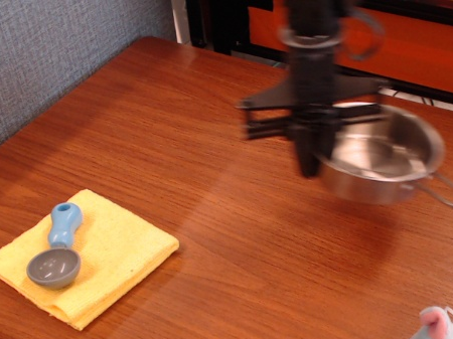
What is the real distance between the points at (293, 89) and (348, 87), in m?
0.038
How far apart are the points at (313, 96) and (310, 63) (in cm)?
2.4
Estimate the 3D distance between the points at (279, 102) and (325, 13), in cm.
7.0
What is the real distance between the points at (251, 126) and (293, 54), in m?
0.060
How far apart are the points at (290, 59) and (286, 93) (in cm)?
2.2
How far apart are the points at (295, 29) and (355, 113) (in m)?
0.079
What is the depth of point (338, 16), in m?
0.372
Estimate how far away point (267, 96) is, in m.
0.417
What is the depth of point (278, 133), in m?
0.430
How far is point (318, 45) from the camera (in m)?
0.371
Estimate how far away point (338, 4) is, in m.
0.366
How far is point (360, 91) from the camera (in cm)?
41.4
